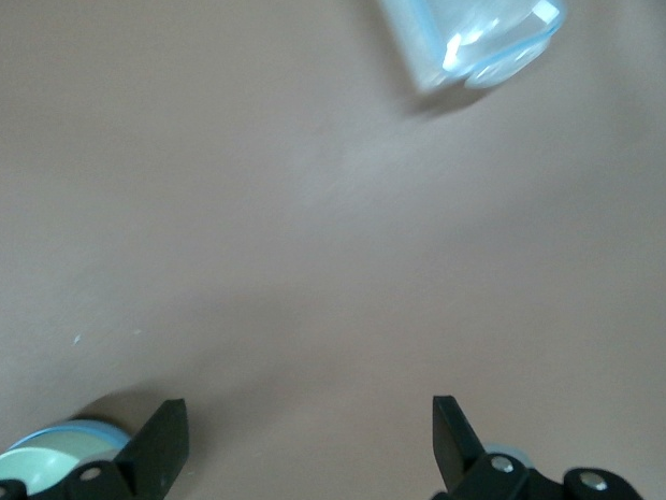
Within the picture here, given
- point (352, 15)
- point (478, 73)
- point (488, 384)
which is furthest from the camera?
point (488, 384)

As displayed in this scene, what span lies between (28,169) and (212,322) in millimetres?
227

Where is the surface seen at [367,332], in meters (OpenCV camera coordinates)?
(0.037, 0.087, 0.435)

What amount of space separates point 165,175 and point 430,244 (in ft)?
0.907

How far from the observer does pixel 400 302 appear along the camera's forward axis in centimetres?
43.7

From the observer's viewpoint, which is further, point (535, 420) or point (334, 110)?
point (535, 420)

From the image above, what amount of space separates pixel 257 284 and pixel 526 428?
335 millimetres

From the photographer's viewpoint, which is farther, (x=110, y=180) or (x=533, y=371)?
(x=533, y=371)

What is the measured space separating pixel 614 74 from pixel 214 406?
0.557 m

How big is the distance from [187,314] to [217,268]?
0.182 feet

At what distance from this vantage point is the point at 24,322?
1.325 ft

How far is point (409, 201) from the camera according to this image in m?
0.434

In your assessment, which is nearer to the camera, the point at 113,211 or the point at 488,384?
the point at 113,211

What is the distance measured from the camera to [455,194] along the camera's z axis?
0.439 m

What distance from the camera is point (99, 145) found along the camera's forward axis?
0.403m

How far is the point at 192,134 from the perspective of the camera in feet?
1.345

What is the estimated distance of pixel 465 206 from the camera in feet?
1.445

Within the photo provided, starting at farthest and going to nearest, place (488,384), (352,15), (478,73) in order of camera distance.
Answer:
1. (488,384)
2. (352,15)
3. (478,73)

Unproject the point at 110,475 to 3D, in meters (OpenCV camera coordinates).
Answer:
(-0.056, 0.057, 0.104)

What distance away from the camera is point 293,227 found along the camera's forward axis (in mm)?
423

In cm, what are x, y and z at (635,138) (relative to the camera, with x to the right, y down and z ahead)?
(33.6, -12.4, 45.4)

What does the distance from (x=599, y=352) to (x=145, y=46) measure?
0.576 metres

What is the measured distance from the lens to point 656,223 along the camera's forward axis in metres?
0.461
